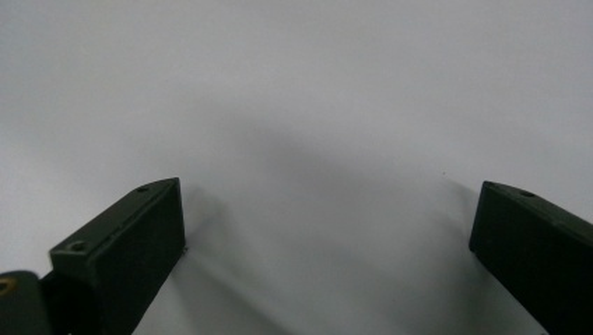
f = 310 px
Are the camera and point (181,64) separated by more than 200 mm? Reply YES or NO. NO
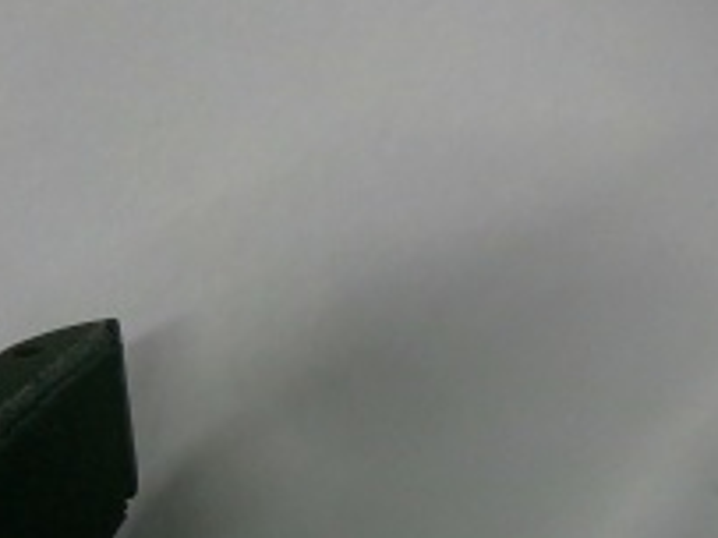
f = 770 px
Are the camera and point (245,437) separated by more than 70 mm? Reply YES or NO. YES
